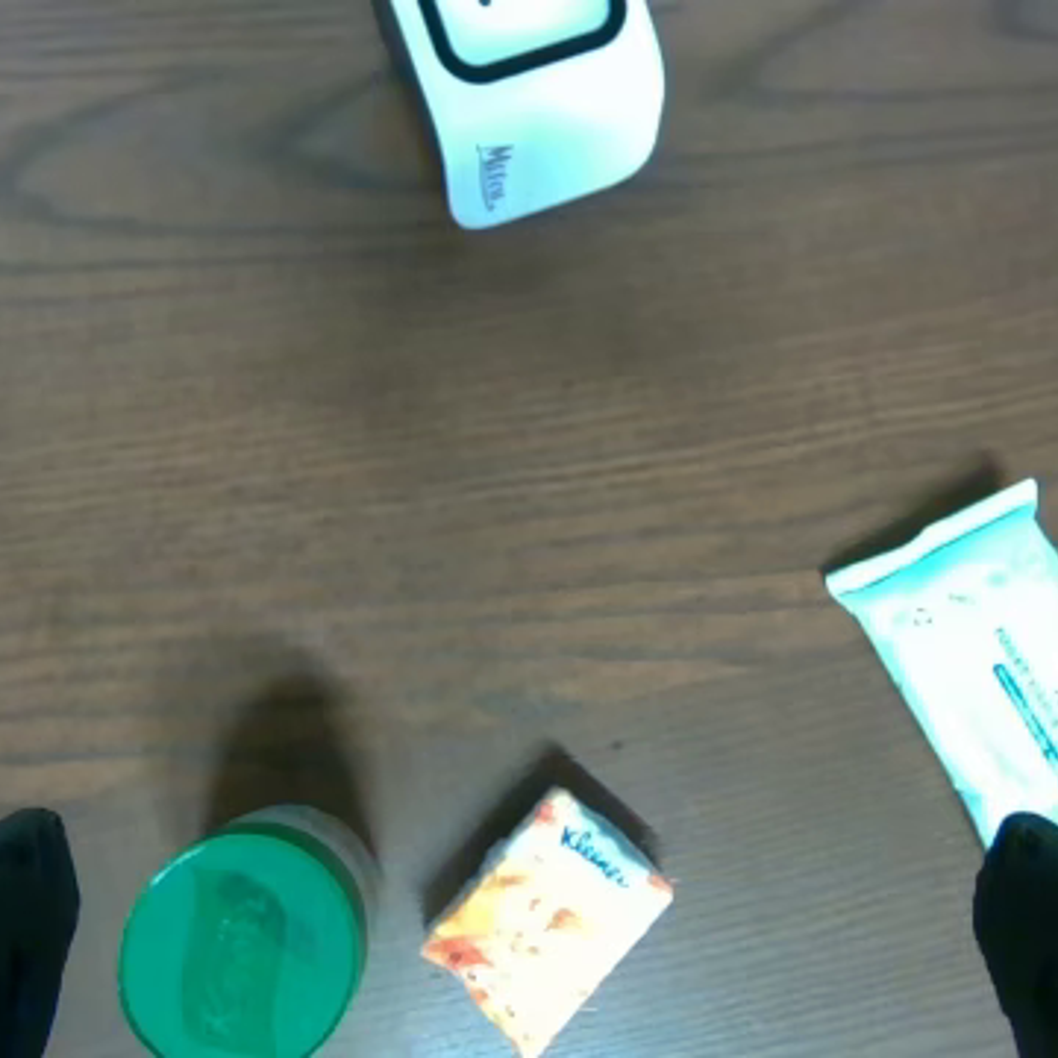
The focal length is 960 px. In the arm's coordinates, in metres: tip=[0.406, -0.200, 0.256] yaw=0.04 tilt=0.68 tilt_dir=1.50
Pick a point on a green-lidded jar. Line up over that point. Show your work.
Green-lidded jar: pixel (254, 912)
Spot straight below the gripper: (451, 777)
Error right in the image ≈ -0.054 m
Error up in the image ≈ -0.034 m
Image right, in the arm's axes = (cos(yaw), sin(yaw)) = (cos(0.04), sin(0.04)) = (0.999, 0.040)
Image up, in the arm's axes = (-sin(yaw), cos(yaw)) = (-0.040, 0.999)
Move = error right * image right + error up * image up = -0.054 * (0.999, 0.040) + (-0.034) * (-0.040, 0.999) = (-0.053, -0.036) m
Goal = tip + move = (0.406, -0.200) + (-0.053, -0.036) = (0.353, -0.236) m
Length of the move = sqrt((-0.053)^2 + (-0.036)^2) = 0.064 m
Lined up already (within 0.02 m)? 0.064 >= 0.02, so no
